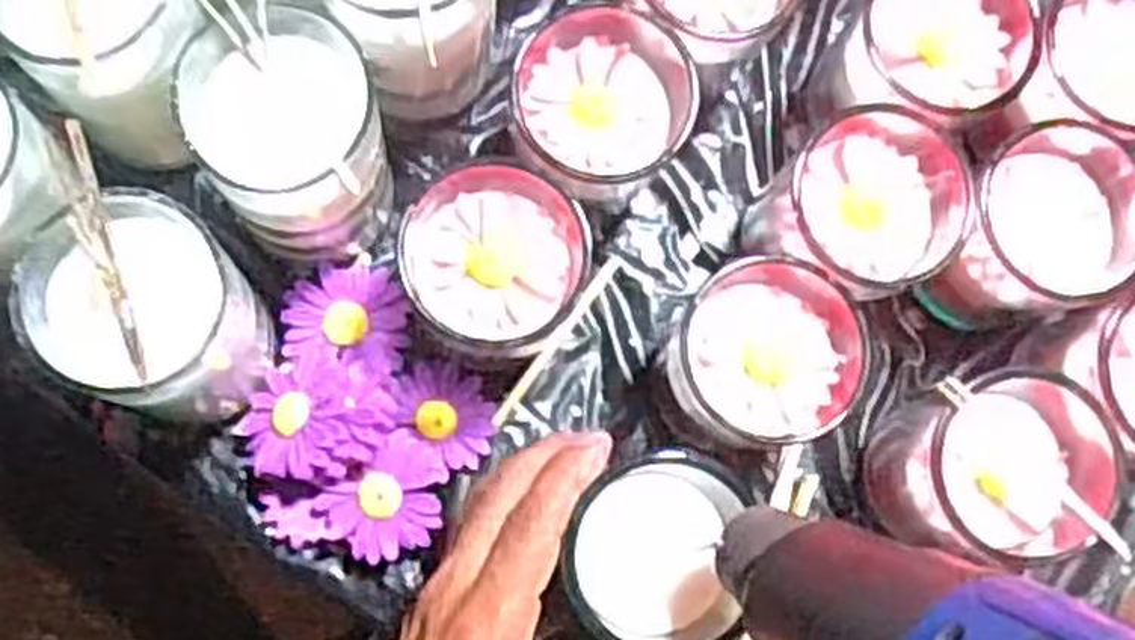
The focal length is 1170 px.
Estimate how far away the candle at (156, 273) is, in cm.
43.4
